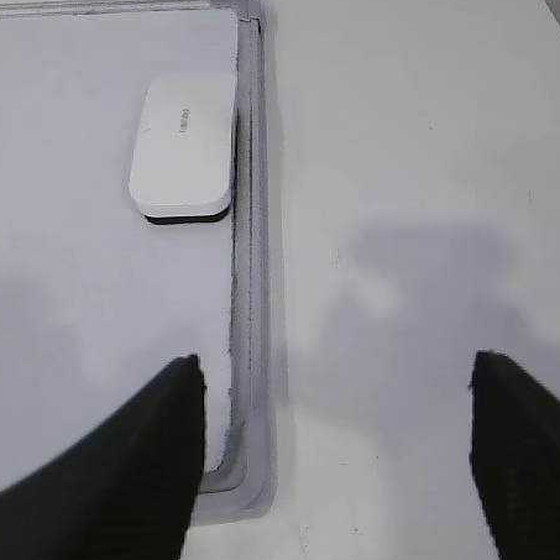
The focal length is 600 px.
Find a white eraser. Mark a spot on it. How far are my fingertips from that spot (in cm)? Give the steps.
Where the fingertips would meet: pixel (335, 392), depth ≈ 12.1 cm
White eraser: pixel (183, 155), depth ≈ 38.1 cm
Forward = object depth - fingertip depth = 38.1 - 12.1 = 26.0 cm
Right of the fingertips ≈ -9.8 cm
Down from the fingertips ≈ -9.5 cm
Distance = √(forward² + right² + down²) = √(26.0² + (-9.8)² + (-9.5)²) = 29.4 cm
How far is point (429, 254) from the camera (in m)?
0.377
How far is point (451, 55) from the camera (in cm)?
50.2
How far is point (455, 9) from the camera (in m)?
0.541
